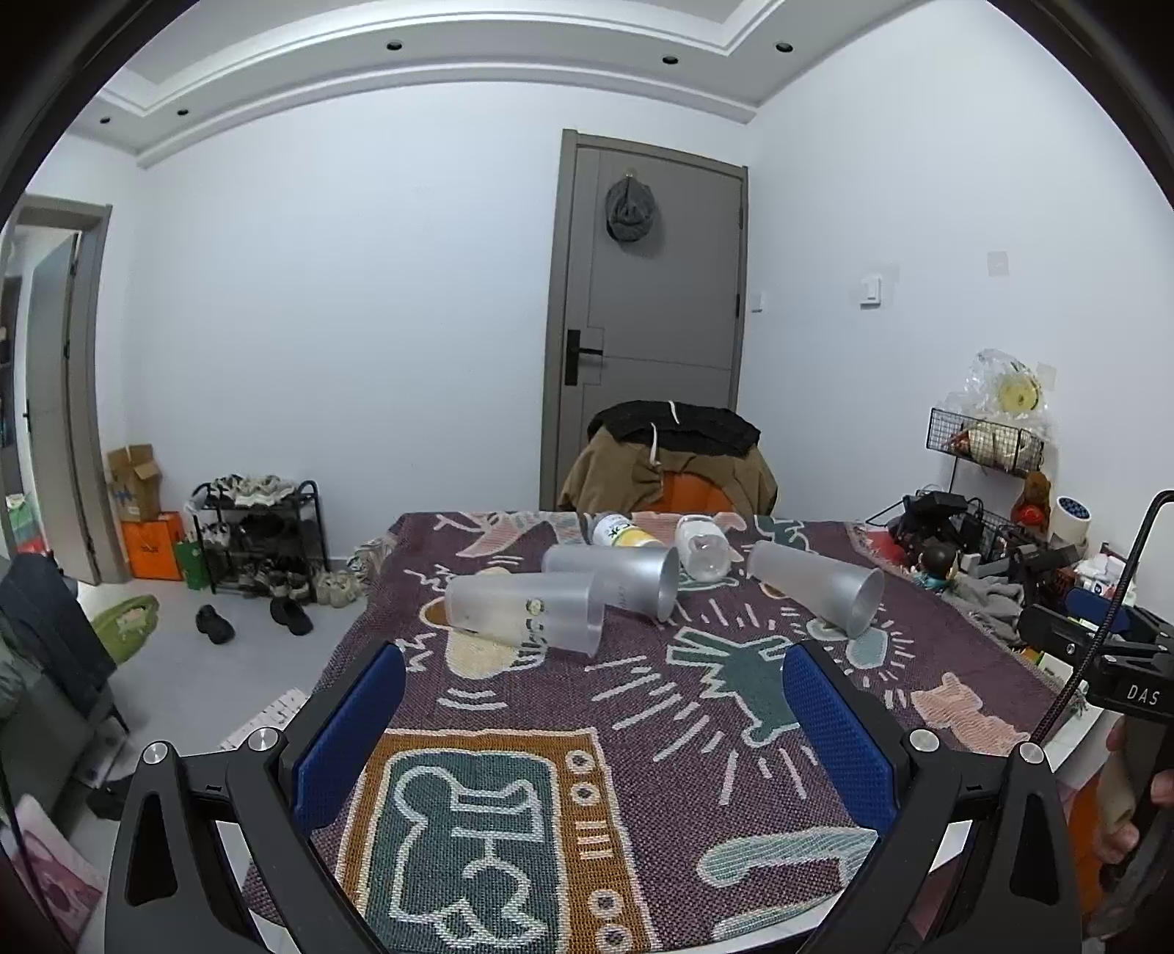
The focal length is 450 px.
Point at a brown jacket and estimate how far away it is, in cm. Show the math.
Position in the image: (613, 475)
Edges: (572, 469), (772, 474)
Apparent size = √((772 − 572)² + (474 − 469)²) = 200 px
Real size ≈ 58.1 cm
Depth = focal length × real size ÷ apparent size = 450 × 58.1 ÷ 200 = 130.7 cm
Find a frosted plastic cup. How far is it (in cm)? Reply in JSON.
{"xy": [837, 591], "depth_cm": 45.4}
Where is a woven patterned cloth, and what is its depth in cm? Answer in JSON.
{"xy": [642, 796], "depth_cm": 26.7}
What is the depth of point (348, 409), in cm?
166.3
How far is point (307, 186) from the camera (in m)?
1.28
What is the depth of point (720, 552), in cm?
58.0
